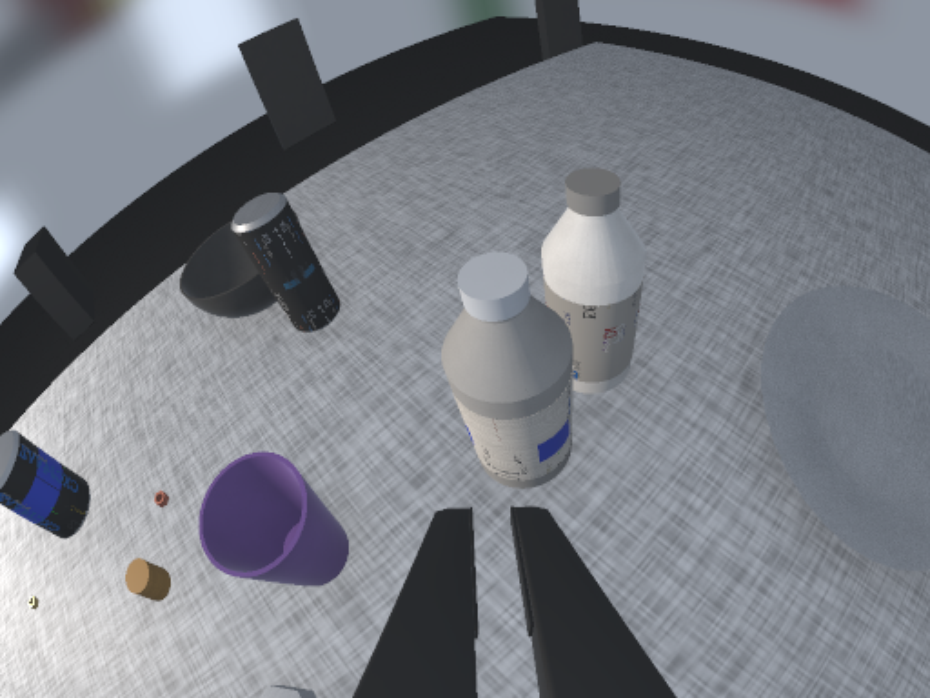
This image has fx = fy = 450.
In camera coordinates, the can at <286, 260> has a depth of 35.5 centimeters.
Measured left/right from the fingertips, the cup sits 14.1 centimeters to the left.
Horizontally, the can at <286, 260> is offset from the gripper to the left.
For the tool tip to get to the cylinder at <148, 580>, move it 24.9 centimeters to the left, 17.8 centimeters down and 10.3 centimeters forward.
Getting the TCP in line with the bottle at <594, 279> takes 6.7 centimeters to the right and 3.3 centimeters up.
